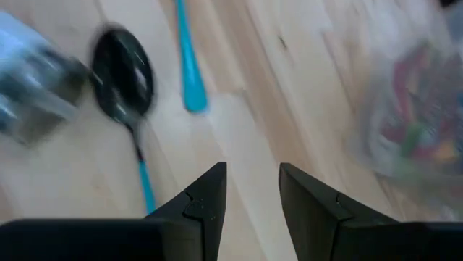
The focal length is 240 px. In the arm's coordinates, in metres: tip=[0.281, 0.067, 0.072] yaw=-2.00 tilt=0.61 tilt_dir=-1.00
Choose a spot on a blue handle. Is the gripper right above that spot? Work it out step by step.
Blue handle: pixel (195, 95)
Going straight down, the gripper lands at: (206, 169)
Offset right in the picture ≈ -0.011 m
Offset up in the picture ≈ 0.060 m
Picture right, in the arm's axes = (cos(yaw), sin(yaw)) = (cos(-2.00), sin(-2.00)) = (-0.416, -0.909)
Picture up, in the arm's axes = (-sin(yaw), cos(yaw)) = (0.909, -0.416)
Move = offset right × picture right + offset up × picture up = -0.011 × (-0.416, -0.909) + 0.060 × (0.909, -0.416) = (0.059, -0.015) m
Goal = tip + move = (0.281, 0.067) + (0.059, -0.015) = (0.340, 0.052) m
Length of the move = √(0.059² + (-0.015)²) = 0.061 m
Lined up (within 0.02 m)? 0.061 ≥ 0.02, so no
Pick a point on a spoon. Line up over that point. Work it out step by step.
Spoon: pixel (123, 78)
Going straight down, the gripper lands at: (206, 169)
Offset right in the picture ≈ -0.064 m
Offset up in the picture ≈ 0.061 m
Picture right, in the arm's axes = (cos(yaw), sin(yaw)) = (cos(-2.00), sin(-2.00)) = (-0.416, -0.909)
Picture up, in the arm's axes = (-sin(yaw), cos(yaw)) = (0.909, -0.416)
Move = offset right × picture right + offset up × picture up = -0.064 × (-0.416, -0.909) + 0.061 × (0.909, -0.416) = (0.082, 0.033) m
Goal = tip + move = (0.281, 0.067) + (0.082, 0.033) = (0.363, 0.100) m
Length of the move = √(0.082² + 0.033²) = 0.088 m
Lined up to begin with (within 0.02 m)? 0.088 ≥ 0.02, so no
